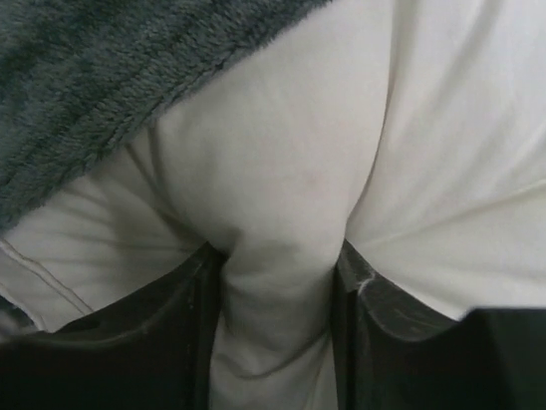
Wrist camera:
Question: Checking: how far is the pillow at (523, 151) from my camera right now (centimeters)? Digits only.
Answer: 16.4

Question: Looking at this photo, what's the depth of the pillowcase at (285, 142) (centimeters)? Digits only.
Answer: 12.9

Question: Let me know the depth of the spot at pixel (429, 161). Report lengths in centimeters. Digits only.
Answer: 15.7

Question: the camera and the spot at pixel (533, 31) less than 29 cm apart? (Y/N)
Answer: Y

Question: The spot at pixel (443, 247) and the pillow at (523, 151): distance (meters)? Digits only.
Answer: 0.050

